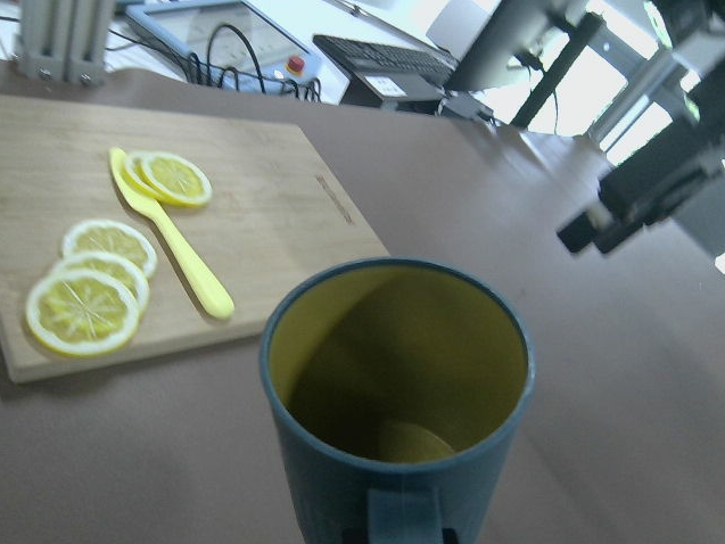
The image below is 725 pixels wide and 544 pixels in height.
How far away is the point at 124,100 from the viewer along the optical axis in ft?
1.621

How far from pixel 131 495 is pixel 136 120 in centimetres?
32.1

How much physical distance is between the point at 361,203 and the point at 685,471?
44.7 cm

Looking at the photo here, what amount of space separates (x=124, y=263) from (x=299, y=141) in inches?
11.39

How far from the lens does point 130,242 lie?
364 millimetres

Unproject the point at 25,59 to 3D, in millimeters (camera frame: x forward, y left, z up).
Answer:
(438, 279, 176)

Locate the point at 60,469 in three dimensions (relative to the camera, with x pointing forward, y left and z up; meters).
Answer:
(0.269, 0.154, -0.101)

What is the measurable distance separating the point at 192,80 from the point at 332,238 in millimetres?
358

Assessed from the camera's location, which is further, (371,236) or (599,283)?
(599,283)

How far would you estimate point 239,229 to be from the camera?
0.435 metres

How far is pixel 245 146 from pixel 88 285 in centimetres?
24.8

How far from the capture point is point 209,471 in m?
0.307

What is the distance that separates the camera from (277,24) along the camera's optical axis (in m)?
0.983

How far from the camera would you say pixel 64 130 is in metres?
0.412

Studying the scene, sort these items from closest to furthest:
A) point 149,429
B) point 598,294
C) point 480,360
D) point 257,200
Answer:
1. point 480,360
2. point 149,429
3. point 257,200
4. point 598,294

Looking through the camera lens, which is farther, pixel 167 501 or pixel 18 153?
pixel 18 153

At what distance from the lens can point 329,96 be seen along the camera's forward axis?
0.938 metres

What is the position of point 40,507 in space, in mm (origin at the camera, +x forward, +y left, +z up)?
(254, 156, -114)

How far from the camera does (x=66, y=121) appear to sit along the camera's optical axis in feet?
1.375

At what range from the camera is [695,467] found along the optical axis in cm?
56.9

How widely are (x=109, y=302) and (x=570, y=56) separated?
3.257 ft

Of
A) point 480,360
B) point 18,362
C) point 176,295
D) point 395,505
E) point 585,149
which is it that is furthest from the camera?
point 585,149

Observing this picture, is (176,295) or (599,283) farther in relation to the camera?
(599,283)
